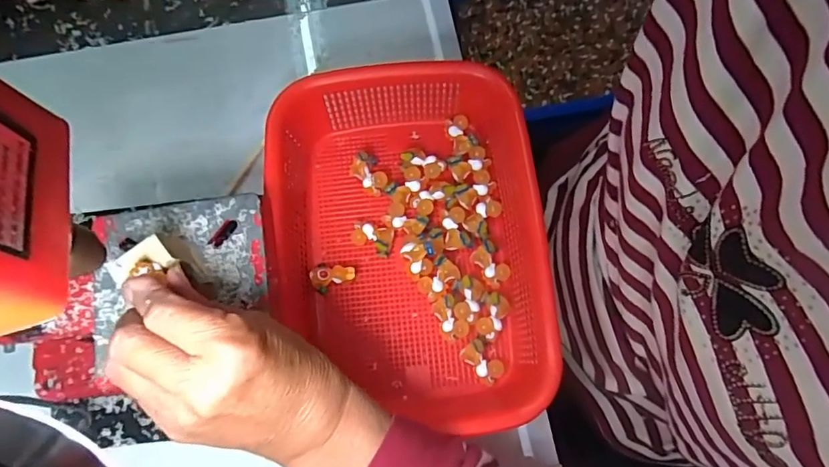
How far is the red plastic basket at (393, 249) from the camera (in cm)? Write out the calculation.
Edge pixels: (440, 61), (440, 432)
Real size ≈ 26.1 cm
Apparent size = 432 − 61 = 371 px
Focal length ≈ 500 px
Depth = focal length × real size / apparent size = 500 × 26.1 / 371 = 35.2 cm
